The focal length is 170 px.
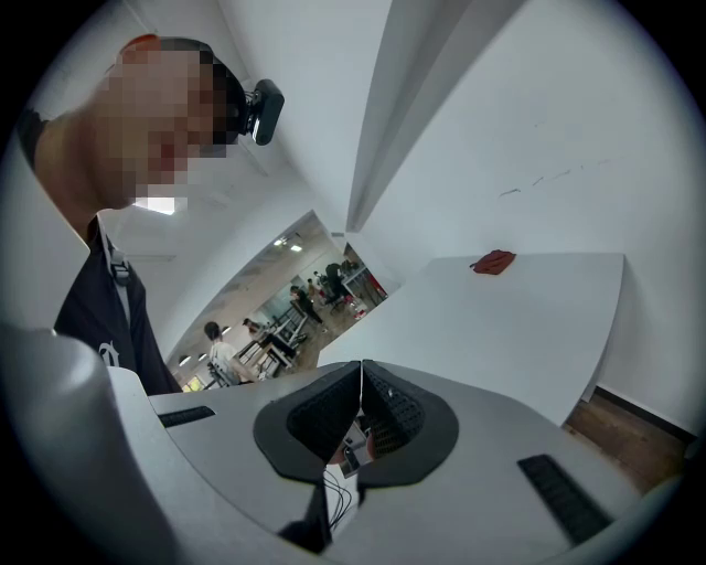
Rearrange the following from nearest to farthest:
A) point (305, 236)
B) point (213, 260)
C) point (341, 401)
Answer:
point (341, 401) < point (213, 260) < point (305, 236)

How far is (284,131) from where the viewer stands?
1.14 meters

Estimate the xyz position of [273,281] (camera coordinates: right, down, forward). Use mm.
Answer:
(-2307, 69, 4327)

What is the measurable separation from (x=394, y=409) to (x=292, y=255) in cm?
468.5

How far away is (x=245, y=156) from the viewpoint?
1.59 m

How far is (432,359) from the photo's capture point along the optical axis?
43.3 centimetres

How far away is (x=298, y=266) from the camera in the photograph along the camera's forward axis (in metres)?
4.40

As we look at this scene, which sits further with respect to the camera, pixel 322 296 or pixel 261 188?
pixel 322 296

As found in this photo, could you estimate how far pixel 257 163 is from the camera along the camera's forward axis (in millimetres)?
1763

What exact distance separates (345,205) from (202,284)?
99.59 inches

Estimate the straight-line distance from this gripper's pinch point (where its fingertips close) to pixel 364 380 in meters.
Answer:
0.02

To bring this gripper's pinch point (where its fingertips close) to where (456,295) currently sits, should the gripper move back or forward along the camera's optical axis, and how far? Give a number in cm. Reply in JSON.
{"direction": "forward", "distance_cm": 47.2}

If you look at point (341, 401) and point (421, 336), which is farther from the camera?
point (421, 336)

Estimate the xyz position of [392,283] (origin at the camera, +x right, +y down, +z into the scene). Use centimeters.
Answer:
(53.6, 5.4, 248.4)

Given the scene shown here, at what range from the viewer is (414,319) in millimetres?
666

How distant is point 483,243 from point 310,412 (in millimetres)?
766

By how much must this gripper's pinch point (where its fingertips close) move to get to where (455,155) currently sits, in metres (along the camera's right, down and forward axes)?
(0.309, -0.436, 0.293)

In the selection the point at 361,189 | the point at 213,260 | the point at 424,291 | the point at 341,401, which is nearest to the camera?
the point at 341,401

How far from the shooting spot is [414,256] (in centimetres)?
129.5

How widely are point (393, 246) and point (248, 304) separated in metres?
4.48

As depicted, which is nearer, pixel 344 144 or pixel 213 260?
pixel 344 144

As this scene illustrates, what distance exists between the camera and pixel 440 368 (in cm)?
38.8

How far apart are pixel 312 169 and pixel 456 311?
5.149 feet

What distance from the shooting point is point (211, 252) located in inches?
80.59

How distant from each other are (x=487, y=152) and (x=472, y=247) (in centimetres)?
42.7

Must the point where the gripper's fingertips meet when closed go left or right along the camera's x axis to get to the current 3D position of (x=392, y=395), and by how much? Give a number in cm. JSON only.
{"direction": "right", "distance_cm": 2.5}

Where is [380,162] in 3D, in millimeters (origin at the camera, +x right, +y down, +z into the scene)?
(117, -585, 735)
